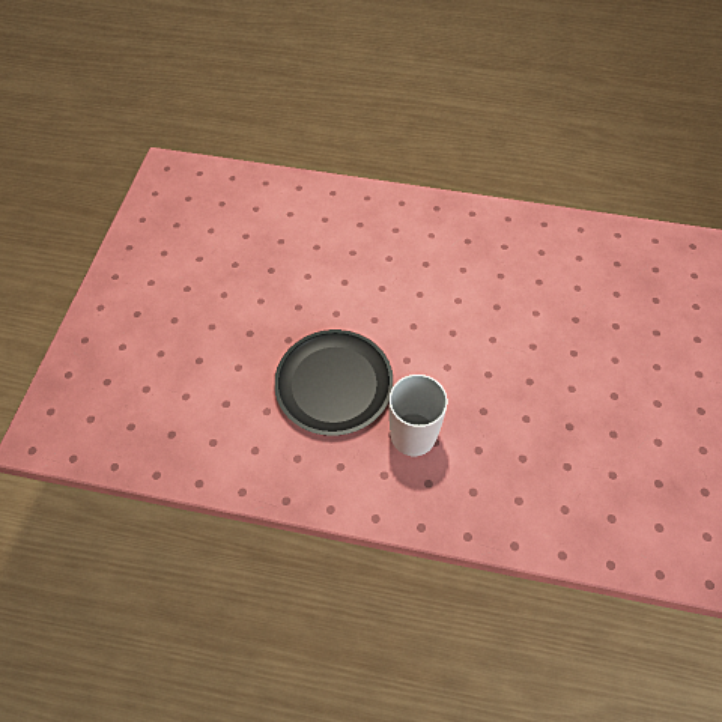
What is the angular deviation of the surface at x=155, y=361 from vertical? 90 degrees
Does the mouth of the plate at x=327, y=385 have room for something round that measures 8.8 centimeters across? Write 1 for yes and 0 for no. 1
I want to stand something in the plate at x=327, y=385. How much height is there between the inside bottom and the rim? 0.9 centimeters
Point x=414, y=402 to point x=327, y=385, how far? 11.0 centimeters
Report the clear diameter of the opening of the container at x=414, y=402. 5.6 centimeters
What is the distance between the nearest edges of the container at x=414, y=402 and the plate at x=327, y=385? 1.6 centimeters
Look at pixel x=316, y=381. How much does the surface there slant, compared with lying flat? 0 degrees
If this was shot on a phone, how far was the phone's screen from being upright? 61 degrees
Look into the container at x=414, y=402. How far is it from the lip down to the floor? 8.8 centimeters
